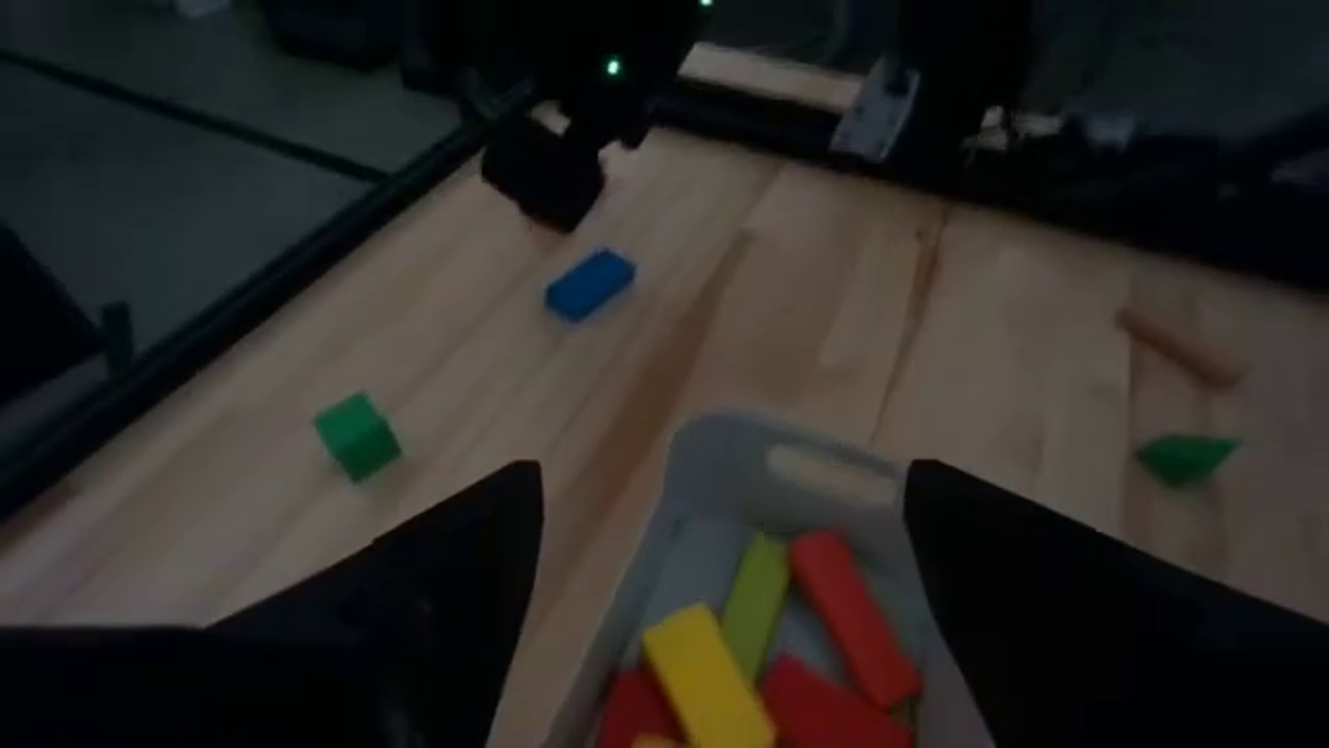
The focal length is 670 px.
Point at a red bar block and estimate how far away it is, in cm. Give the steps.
Location: (833, 584)
Edges: (806, 534), (897, 702)
Size in pixels = √((897 - 806)² + (702 - 534)²) = 191 px
Physical size ≈ 7.9 cm
Distance from the camera = focal length · physical size / size in pixels = 670 · 7.9 / 191 = 27.7 cm
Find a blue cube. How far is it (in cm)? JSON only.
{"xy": [603, 273], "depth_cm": 46.0}
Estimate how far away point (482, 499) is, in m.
0.089
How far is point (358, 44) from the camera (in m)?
2.471
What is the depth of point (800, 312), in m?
0.460
